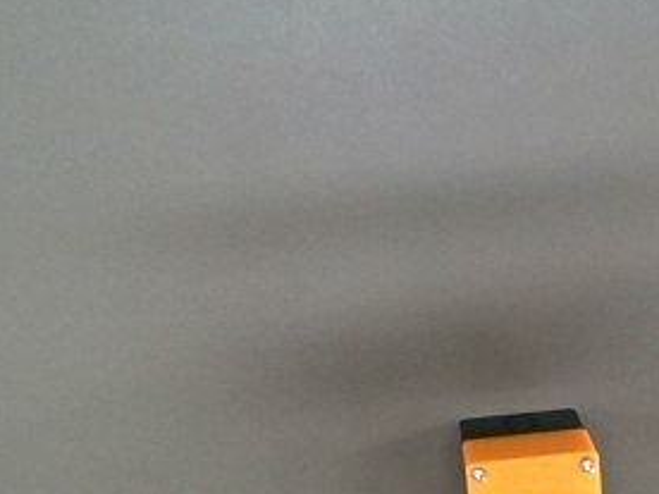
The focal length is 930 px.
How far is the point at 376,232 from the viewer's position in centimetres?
52.9

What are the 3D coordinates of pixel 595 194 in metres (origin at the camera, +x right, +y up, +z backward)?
(0.151, 0.030, -0.514)

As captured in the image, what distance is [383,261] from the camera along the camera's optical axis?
0.532 meters

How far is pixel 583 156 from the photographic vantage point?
51.1cm

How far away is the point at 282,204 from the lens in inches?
20.85

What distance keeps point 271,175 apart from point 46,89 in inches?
5.21

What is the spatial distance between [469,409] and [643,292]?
124 millimetres

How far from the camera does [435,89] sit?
1.671 ft

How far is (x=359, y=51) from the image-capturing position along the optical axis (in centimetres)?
50.8

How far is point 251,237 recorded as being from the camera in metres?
0.535

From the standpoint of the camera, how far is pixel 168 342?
0.553m

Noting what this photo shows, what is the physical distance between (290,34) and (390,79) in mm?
60

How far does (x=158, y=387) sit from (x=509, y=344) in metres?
0.210

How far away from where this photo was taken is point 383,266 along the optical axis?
533mm

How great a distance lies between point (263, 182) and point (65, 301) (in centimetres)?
13.7

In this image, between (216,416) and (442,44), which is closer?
(442,44)

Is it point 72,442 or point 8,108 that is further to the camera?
point 72,442

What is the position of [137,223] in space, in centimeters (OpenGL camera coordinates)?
(-10.9, 1.4, -53.9)

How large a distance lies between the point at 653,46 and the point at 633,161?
0.064 meters

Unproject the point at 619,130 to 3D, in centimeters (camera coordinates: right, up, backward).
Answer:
(16.2, 6.5, -50.6)
